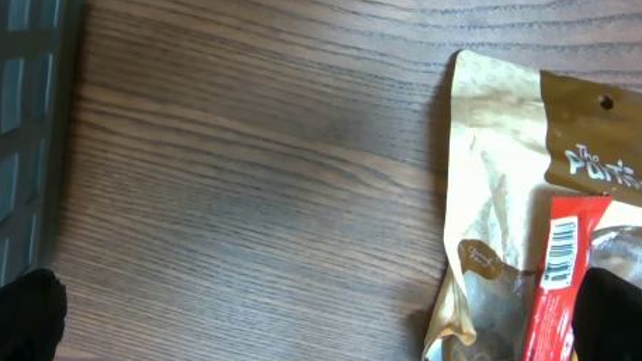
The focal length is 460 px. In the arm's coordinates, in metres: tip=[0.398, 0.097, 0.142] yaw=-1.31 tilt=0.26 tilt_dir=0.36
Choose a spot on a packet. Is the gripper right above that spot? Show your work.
Packet: at (558, 135)
Going straight down, the gripper lands at: (316, 142)
Error right in the picture ≈ 0.112 m
Error up in the picture ≈ 0.010 m
Picture right, in the arm's axes = (cos(yaw), sin(yaw)) = (cos(-1.31), sin(-1.31)) = (0.258, -0.966)
Picture up, in the arm's axes = (-sin(yaw), cos(yaw)) = (0.966, 0.258)
Move = error right × picture right + error up × picture up = 0.112 × (0.258, -0.966) + 0.010 × (0.966, 0.258) = (0.039, -0.106) m
Goal = tip + move = (0.398, 0.097) + (0.039, -0.106) = (0.437, -0.009) m
Distance to move = √(0.039² + (-0.106)²) = 0.113 m
Lined up (within 0.02 m)? 0.113 ≥ 0.02, so no
